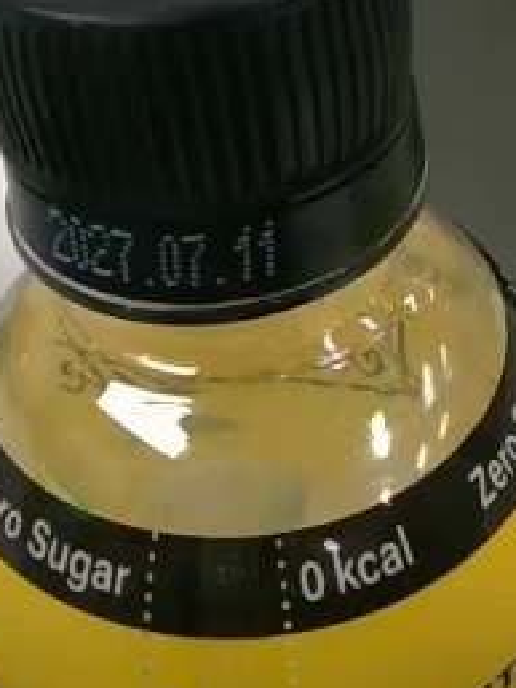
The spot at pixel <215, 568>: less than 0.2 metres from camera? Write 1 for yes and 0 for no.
1
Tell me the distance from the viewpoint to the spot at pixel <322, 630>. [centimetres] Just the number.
9.0
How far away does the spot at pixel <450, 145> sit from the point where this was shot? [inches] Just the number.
12.9
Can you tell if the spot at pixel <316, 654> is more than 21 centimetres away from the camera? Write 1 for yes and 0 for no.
0
